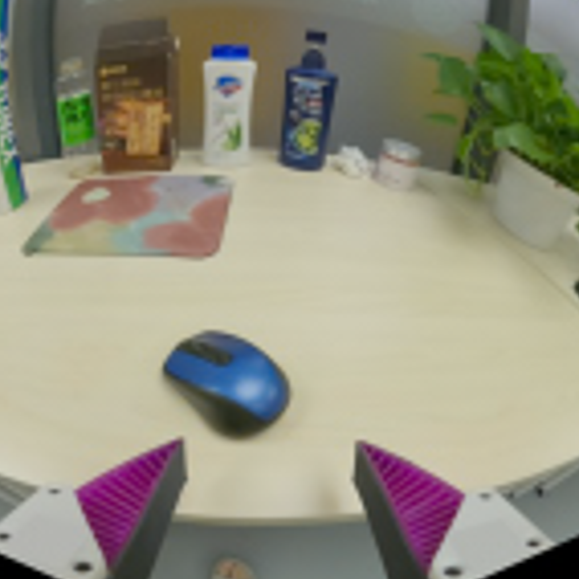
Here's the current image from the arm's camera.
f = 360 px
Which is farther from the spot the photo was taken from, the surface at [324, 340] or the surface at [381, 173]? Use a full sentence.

As for the surface at [324, 340] and the surface at [381, 173], the farther away is the surface at [381, 173].

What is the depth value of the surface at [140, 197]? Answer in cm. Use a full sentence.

From where the picture was taken, the surface at [140, 197] is about 44.9 centimetres away.

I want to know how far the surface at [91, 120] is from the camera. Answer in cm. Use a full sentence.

From where the picture was taken, the surface at [91, 120] is about 46.5 centimetres away.

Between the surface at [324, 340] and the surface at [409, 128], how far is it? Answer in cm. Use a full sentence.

The straight-line distance between the surface at [409, 128] and the surface at [324, 340] is 62.8 centimetres.

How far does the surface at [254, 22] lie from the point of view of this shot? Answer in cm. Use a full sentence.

The estimated depth of the surface at [254, 22] from the camera is 54.2 centimetres.

